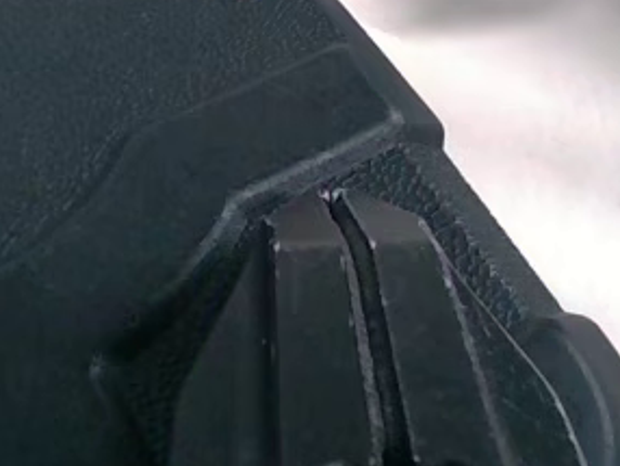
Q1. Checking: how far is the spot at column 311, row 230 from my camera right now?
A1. 89 millimeters

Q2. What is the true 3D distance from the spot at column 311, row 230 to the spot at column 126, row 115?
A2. 37 millimeters

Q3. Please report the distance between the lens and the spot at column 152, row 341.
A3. 97 millimeters

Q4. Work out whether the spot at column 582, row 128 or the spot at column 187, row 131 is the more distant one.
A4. The spot at column 582, row 128

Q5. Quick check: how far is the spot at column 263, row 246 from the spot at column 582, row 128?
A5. 121 millimeters

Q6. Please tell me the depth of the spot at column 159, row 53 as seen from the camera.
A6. 118 millimeters

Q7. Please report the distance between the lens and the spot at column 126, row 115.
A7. 112 millimeters

